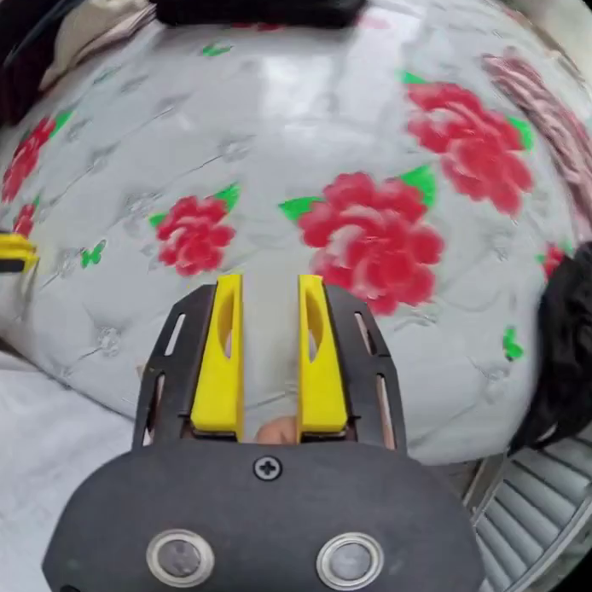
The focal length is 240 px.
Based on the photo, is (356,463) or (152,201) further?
(152,201)

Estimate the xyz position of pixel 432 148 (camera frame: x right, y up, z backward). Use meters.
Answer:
(0.173, 0.173, -0.232)

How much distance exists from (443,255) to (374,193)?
97 millimetres

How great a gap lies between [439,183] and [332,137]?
13.3cm

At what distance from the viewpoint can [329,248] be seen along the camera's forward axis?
226mm

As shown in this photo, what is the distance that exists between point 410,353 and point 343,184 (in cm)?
18.1

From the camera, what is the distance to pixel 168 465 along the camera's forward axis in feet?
0.137

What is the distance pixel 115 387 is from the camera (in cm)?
21.2

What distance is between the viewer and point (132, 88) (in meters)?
0.239

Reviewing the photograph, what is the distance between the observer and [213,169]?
0.230 meters

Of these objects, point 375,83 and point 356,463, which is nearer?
point 356,463

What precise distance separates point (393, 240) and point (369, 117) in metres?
0.158

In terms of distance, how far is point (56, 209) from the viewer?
22.6 cm

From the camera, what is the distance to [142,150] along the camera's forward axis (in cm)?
23.1

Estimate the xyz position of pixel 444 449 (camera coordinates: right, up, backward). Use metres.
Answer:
(0.174, -0.173, -0.213)

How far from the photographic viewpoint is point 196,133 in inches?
9.18

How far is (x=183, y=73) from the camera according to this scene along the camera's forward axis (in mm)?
240

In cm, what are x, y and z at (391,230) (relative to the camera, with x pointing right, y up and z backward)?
(9.7, 6.4, -22.7)

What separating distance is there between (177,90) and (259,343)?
1.203 feet

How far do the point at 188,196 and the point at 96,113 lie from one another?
0.298 m
